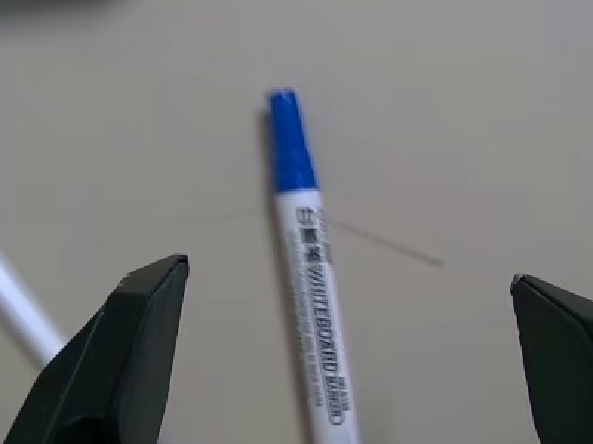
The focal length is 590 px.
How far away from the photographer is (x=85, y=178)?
0.196 m

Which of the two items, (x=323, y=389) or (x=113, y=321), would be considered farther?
(x=323, y=389)

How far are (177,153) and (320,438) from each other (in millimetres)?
107

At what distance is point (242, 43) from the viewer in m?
0.204

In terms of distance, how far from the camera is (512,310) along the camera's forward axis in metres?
0.205

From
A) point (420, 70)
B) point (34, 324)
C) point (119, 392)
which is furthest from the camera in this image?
point (420, 70)

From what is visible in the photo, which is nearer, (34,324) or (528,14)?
(34,324)

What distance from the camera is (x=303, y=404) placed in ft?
0.647

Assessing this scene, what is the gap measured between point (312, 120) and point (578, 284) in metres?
0.112

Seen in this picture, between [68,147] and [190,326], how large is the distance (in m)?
0.072

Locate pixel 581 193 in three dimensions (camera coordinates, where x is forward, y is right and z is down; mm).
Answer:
(211, 103, -10)

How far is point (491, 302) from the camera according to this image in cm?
20.5

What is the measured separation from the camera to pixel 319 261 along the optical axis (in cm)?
18.8

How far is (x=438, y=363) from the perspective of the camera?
0.202m

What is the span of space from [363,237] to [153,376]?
117mm

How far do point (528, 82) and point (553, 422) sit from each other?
14.6cm

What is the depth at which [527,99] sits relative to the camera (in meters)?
0.211

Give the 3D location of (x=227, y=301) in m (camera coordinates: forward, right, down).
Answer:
(0.197, -0.023, 0.027)

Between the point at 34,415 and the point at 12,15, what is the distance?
0.545 ft

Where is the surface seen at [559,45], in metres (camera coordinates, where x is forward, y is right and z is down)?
(0.214, 0.095, -0.064)

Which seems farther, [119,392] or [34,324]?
[34,324]

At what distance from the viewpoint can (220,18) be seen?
0.669ft

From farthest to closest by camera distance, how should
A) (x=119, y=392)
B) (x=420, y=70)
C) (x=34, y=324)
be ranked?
(x=420, y=70) → (x=34, y=324) → (x=119, y=392)
